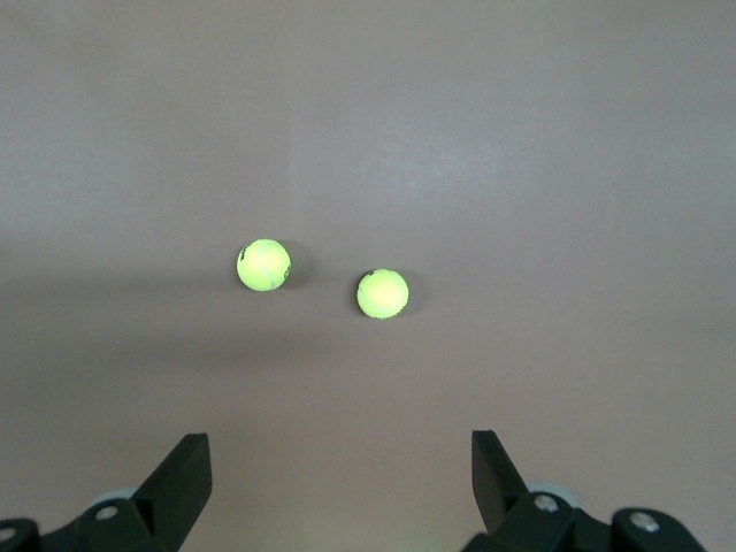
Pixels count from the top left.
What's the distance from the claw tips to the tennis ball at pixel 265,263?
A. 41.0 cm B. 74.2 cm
A
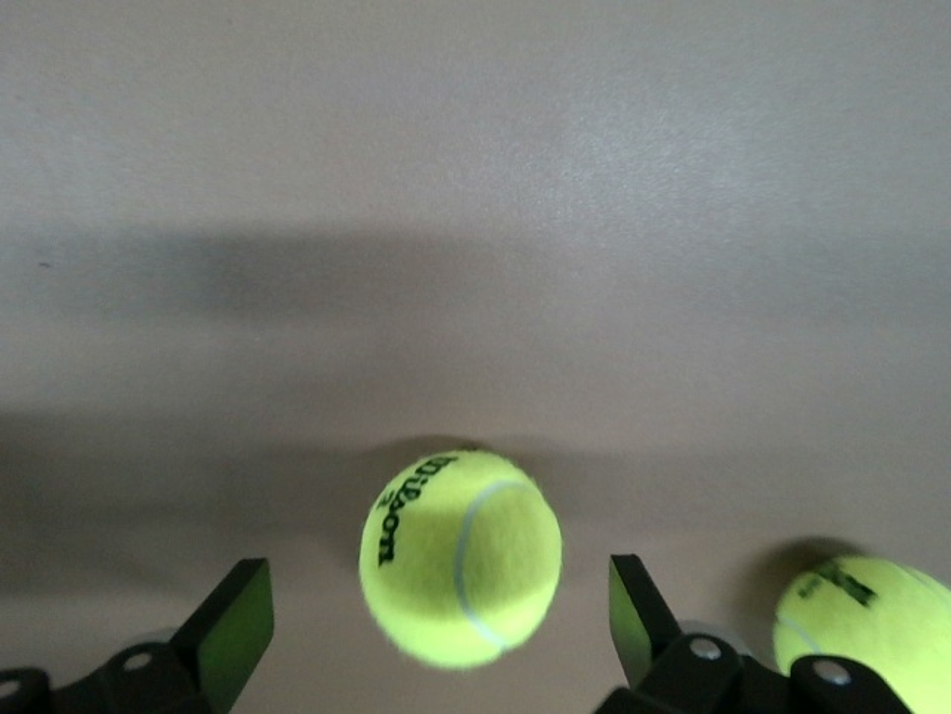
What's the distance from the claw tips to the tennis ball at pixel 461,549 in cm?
1.0 cm
